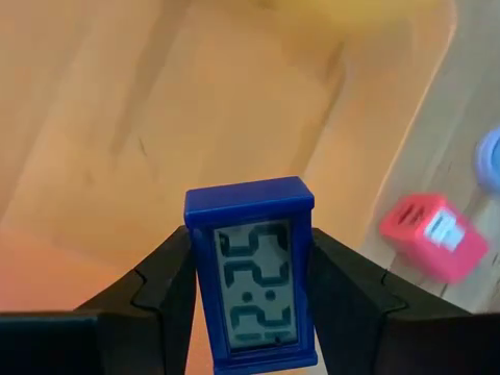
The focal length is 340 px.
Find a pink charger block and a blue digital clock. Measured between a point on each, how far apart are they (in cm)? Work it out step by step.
Pink charger block: pixel (430, 233), depth ~ 17.7 cm
Blue digital clock: pixel (248, 219), depth ~ 8.7 cm
Offset in the image plane ~ 10.6 cm
Depth offset = 17.7 - 8.7 = 9.0 cm
Straight-line distance = sqrt(offset in the image plane**2 + depth offset**2) = sqrt(10.6**2 + 9.0**2) = 13.9 cm
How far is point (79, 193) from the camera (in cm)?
18.7
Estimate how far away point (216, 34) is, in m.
0.19
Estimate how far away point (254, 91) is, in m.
0.19
